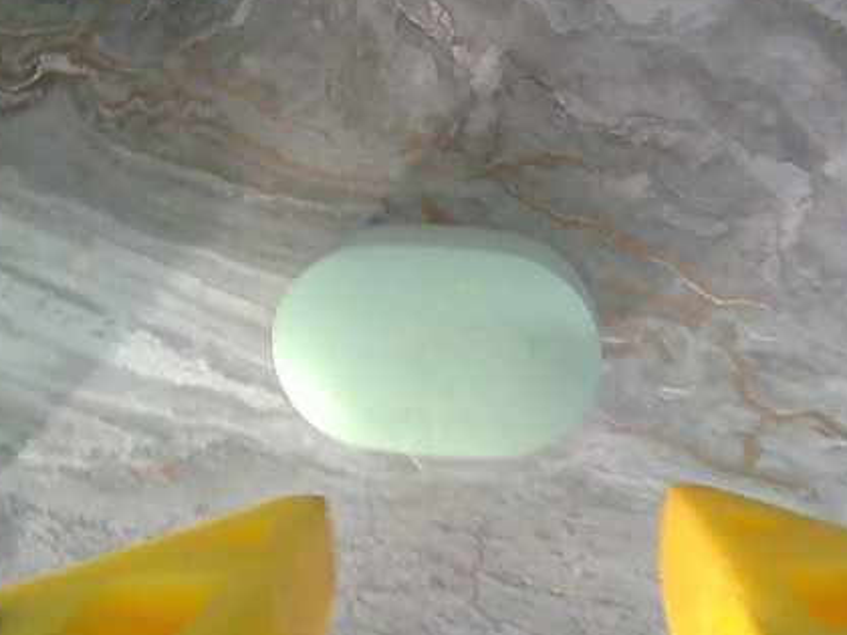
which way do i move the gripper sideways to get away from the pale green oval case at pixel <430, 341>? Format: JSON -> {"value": "right"}
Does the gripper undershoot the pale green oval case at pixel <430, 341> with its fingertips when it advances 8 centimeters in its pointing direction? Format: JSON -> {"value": false}
